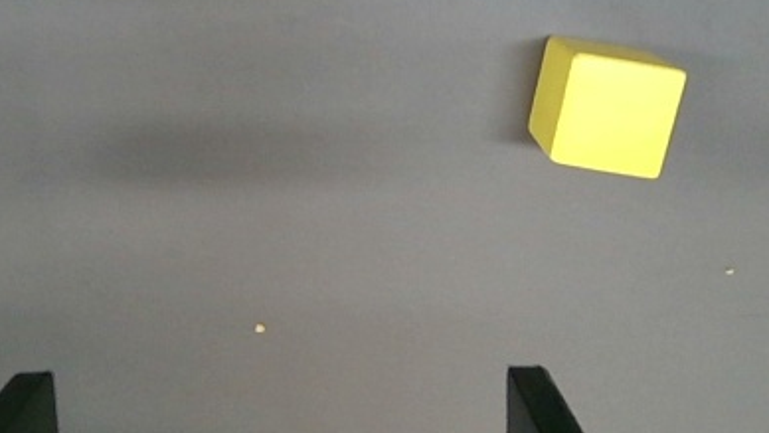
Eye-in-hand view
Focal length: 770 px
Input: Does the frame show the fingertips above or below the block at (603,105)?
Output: The fingertips appear below the block at (603,105) in the frame.
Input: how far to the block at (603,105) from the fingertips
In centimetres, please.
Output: Something like 21.1 centimetres.
